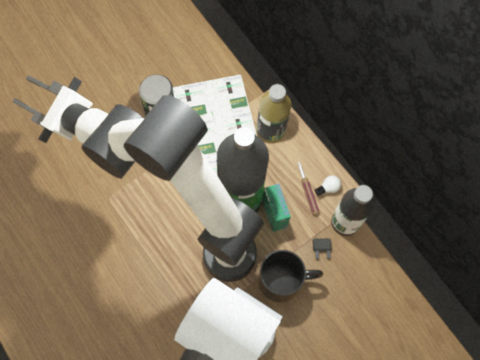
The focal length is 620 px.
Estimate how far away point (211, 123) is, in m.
1.29
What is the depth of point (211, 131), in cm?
128.7
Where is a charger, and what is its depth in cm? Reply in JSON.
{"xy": [322, 246], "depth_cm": 121.0}
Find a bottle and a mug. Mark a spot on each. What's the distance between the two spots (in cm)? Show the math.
Bottle: pixel (352, 211), depth: about 110.8 cm
Mug: pixel (283, 275), depth: about 119.6 cm
Difference in the image plane: about 17.3 cm
Depth difference = 119.6 - 110.8 = 8.8 cm
Distance = sqrt(difference in the image plane^2 + depth difference^2) = sqrt(17.3^2 + 8.8^2) = 19.4 cm
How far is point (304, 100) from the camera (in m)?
2.11
